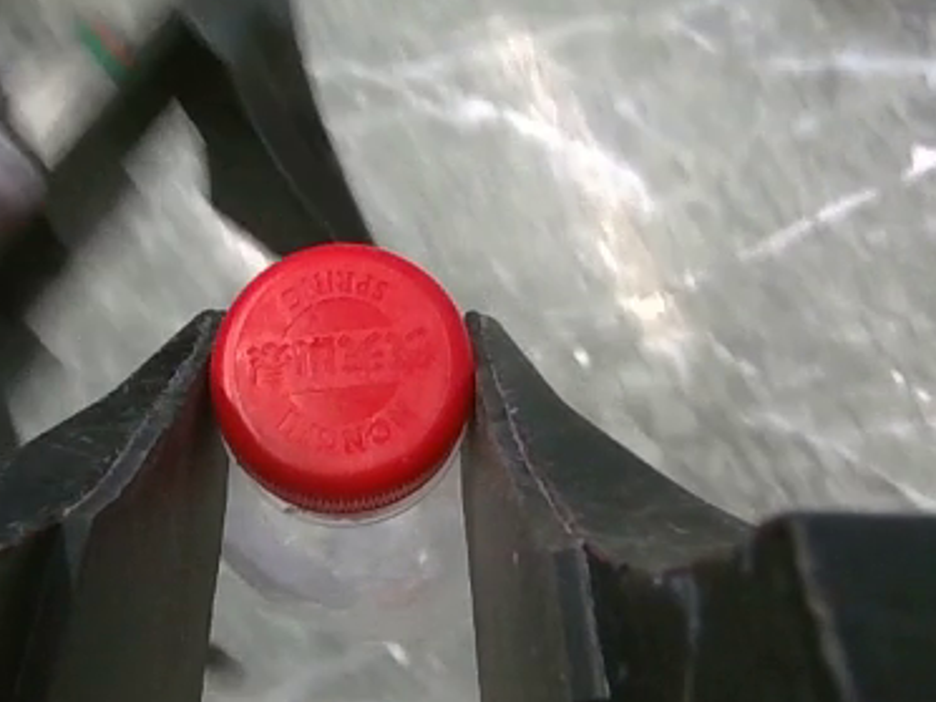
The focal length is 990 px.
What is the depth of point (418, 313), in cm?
12.4
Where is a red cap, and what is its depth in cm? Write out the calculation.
Pixel: (343, 361)
Edges: (342, 245), (342, 512)
Span in the image = 512 - 245 = 267 px
True span: about 3.3 cm
Distance = focal length * true span / span in the image = 990 * 3.3 / 267 = 12.2 cm
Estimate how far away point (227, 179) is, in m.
0.236
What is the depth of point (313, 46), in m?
0.483
